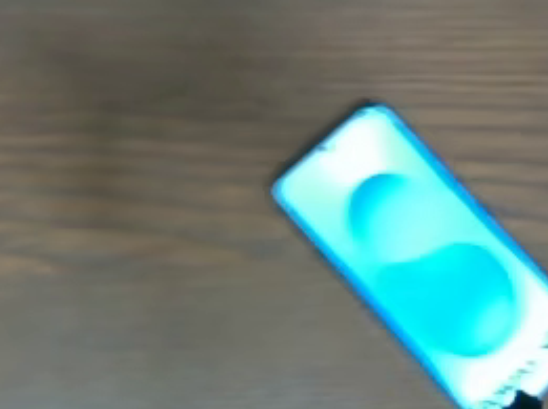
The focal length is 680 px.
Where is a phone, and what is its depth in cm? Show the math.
Location: (374, 200)
Edge pixels: (323, 139), (547, 390)
Size in pixels = √((547 - 323)² + (390 - 139)²) = 336 px
Real size ≈ 15.9 cm
Depth = focal length · real size / size in pixels = 680 · 15.9 / 336 = 32.2 cm
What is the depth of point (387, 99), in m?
0.358
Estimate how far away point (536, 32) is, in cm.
37.3
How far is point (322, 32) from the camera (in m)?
0.365
